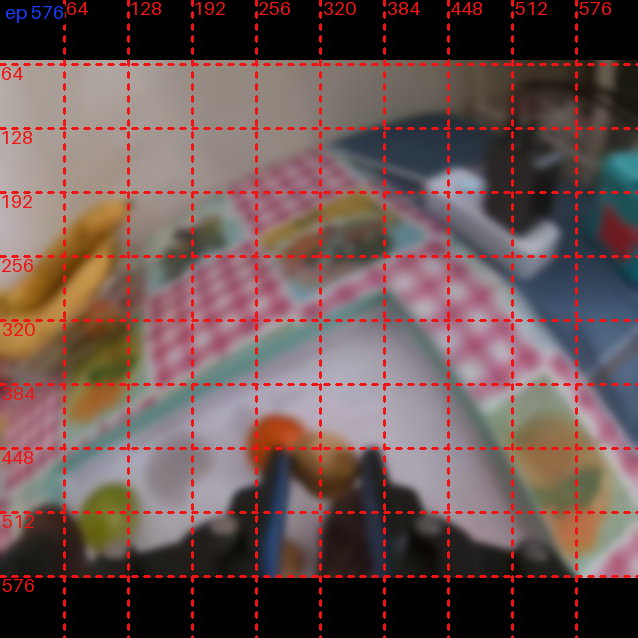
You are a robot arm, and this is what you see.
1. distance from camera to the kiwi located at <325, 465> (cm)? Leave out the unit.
10.7
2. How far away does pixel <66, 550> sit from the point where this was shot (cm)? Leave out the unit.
9.5
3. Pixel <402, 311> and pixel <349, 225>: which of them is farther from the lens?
pixel <349, 225>
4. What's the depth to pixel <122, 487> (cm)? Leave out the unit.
18.3
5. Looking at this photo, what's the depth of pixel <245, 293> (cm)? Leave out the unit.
27.1
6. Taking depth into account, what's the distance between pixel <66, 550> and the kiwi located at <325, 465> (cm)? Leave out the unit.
11.8
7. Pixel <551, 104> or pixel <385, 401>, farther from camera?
pixel <551, 104>
